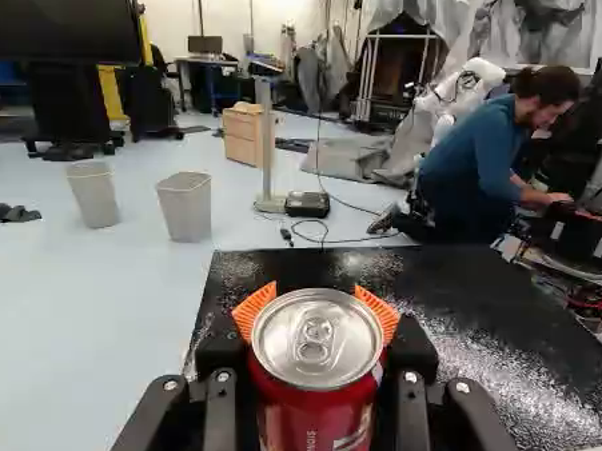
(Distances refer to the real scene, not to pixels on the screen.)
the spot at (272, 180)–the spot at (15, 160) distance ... 267.4 cm.
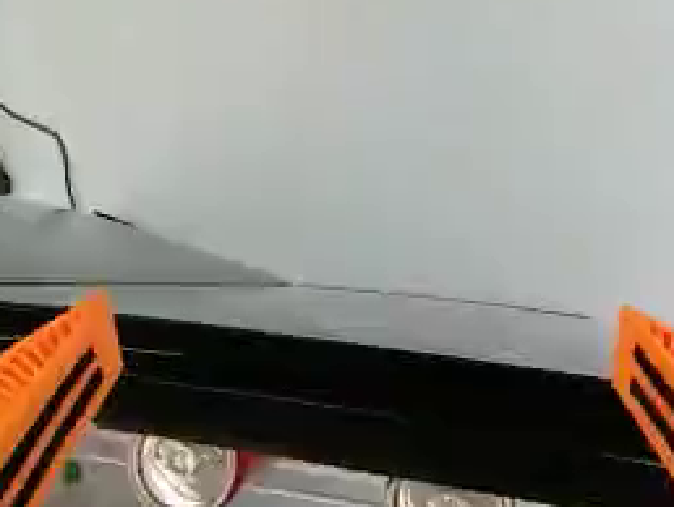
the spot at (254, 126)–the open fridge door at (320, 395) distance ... 92.9 cm.
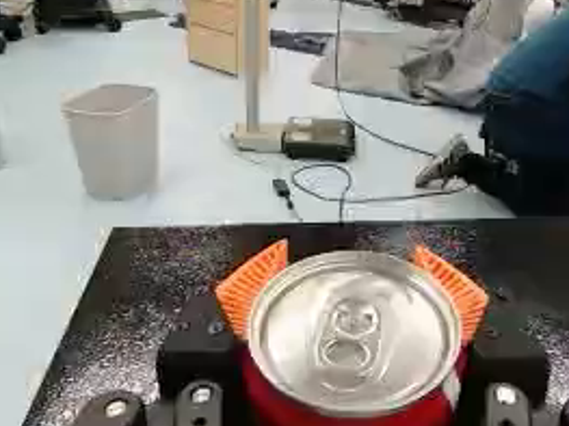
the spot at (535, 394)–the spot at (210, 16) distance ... 361.9 cm.
